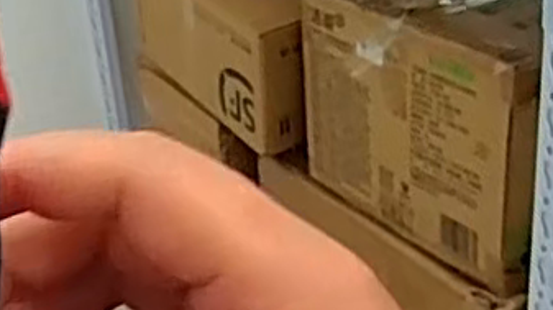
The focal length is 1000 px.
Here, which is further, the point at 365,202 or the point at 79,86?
the point at 79,86

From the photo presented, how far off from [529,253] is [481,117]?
158mm

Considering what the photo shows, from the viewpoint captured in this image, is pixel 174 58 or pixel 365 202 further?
pixel 174 58

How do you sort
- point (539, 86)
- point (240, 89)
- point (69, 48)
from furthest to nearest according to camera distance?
point (69, 48), point (240, 89), point (539, 86)

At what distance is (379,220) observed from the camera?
1309mm

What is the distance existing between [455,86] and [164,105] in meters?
0.699

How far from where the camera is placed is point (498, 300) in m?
1.167

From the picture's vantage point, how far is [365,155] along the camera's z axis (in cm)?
129.7

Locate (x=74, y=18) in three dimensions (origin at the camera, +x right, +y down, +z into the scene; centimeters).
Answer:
(-38.2, -25.8, 187.7)

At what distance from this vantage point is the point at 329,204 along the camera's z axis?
4.730 feet

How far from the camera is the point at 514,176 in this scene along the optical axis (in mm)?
1094

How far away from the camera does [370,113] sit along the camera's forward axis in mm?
1250

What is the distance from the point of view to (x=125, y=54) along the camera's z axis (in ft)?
6.413

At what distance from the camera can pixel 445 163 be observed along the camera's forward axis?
117.1 cm

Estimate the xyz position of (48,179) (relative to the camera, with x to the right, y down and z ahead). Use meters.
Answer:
(-0.042, 0.005, 0.182)

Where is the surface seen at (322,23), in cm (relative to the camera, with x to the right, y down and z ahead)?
(5.9, -17.0, 130.0)

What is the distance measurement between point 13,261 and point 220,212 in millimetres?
49

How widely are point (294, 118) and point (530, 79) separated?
1.497 ft

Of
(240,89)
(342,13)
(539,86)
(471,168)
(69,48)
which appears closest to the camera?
(539,86)

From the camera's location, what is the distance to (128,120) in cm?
202.9

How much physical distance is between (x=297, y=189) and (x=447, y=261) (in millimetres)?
327

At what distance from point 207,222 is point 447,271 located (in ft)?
3.507
